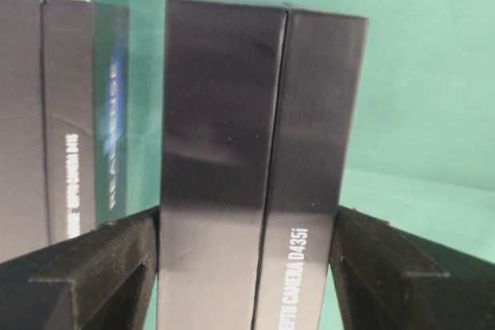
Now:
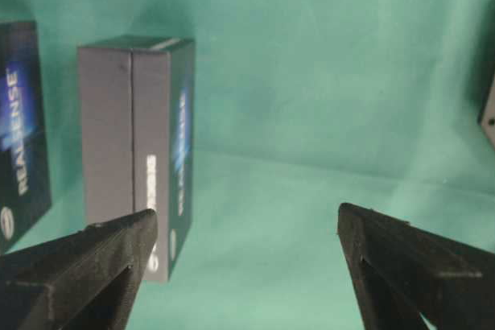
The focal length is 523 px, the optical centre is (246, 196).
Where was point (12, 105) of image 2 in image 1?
[111, 102]
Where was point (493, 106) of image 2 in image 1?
out of view
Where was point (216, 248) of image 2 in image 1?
hidden
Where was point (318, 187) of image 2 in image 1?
[436, 205]
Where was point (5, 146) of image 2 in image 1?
[105, 151]
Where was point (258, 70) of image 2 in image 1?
[382, 72]
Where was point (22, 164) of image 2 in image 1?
[113, 174]
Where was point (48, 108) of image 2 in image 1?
[134, 109]
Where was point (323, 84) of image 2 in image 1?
[454, 91]
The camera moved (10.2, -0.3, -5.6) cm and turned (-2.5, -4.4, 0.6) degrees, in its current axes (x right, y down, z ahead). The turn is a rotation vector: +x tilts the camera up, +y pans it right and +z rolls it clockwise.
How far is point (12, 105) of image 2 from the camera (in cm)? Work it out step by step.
Match in image 1: (111, 102)
Lens distortion: small
With the camera's turn undone = (111, 102) rotated by (2.5, 4.4, -0.6) degrees = (151, 81)
Parallax in x = 151 − 12 = 139 px
Pixels from centre = 151 − 246 = -95 px
Depth = (focal length × move right − pixels from centre × move ahead) / parallax = (523 × 10.2 − (-95) × (-5.6)) / 139 = (5334.6 − 532) / 139 = 4802.6 / 139 = 34.6 cm
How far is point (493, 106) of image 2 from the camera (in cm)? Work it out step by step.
Match in image 1: out of view, so can't triangulate
Depth by eye ≈ 35.5 cm
